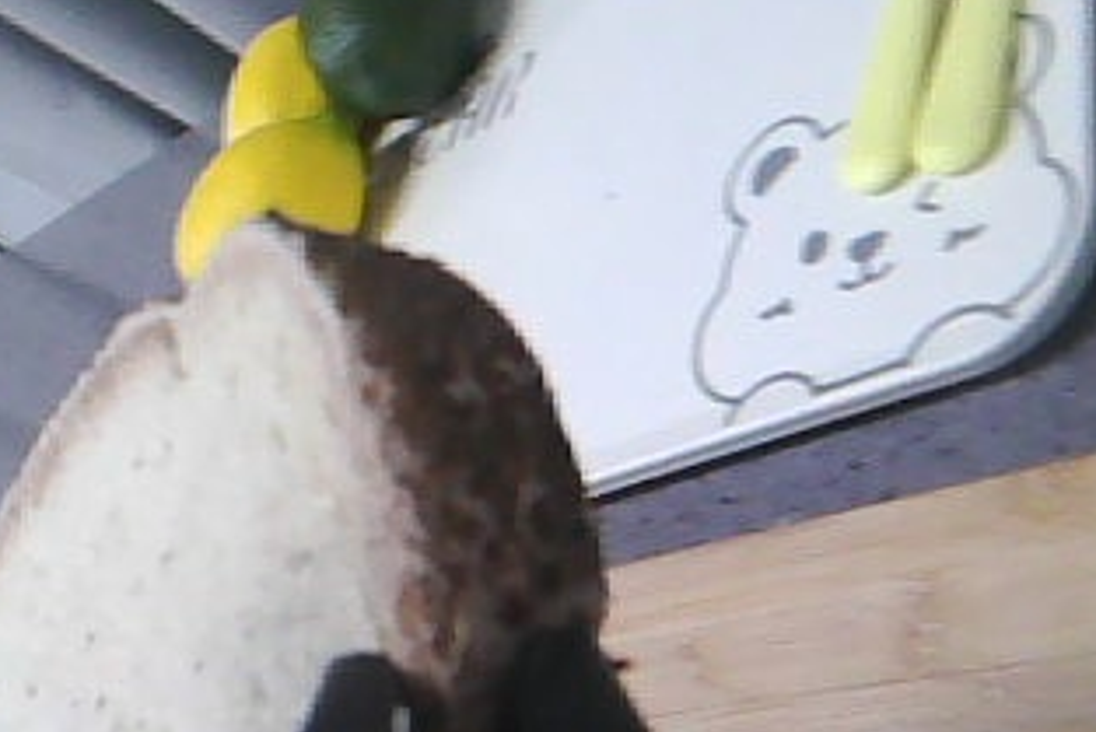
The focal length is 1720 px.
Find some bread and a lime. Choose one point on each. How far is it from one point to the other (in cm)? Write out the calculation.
Bread: pixel (306, 464), depth ≈ 12.8 cm
Lime: pixel (383, 1), depth ≈ 63.3 cm
Difference across the image ≈ 12.3 cm
Depth difference = 63.3 - 12.8 = 50.5 cm
Distance = √(difference across the image² + depth difference²) = √(12.3² + 50.5²) = 52.0 cm
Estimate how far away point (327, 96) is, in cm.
66.4
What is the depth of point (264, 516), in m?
0.134
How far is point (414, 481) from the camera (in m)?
0.113
